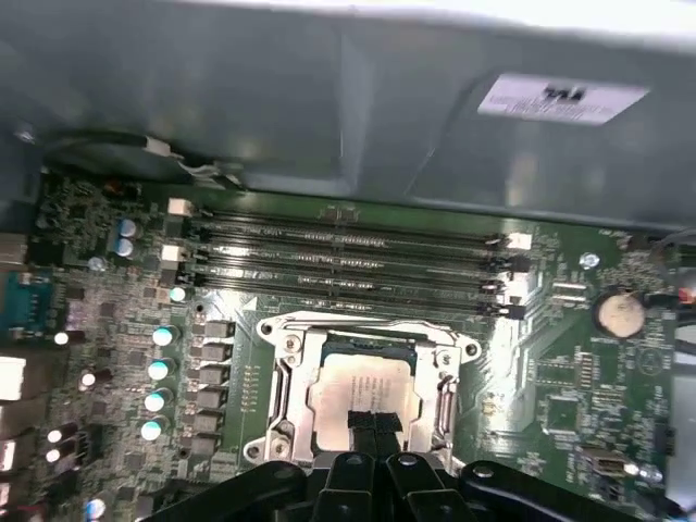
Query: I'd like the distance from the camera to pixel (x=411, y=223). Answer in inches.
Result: 8.0 in
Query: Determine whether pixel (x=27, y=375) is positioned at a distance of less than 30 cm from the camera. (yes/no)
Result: yes
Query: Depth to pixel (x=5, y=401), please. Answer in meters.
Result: 0.175 m
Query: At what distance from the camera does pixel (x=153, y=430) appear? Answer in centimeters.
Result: 19.1 cm
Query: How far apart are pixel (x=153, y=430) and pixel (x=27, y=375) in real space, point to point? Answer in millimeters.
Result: 56 mm
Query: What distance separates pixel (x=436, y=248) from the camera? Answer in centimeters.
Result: 20.3 cm
